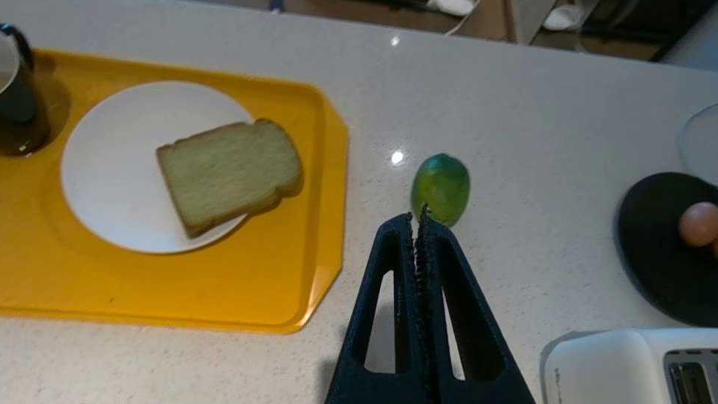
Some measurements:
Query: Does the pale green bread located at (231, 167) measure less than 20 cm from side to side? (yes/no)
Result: Yes.
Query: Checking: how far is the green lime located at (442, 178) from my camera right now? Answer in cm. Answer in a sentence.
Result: The camera is 50 cm from the green lime located at (442, 178).
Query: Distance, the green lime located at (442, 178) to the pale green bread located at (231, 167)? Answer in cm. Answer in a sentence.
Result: It's about 22 cm.
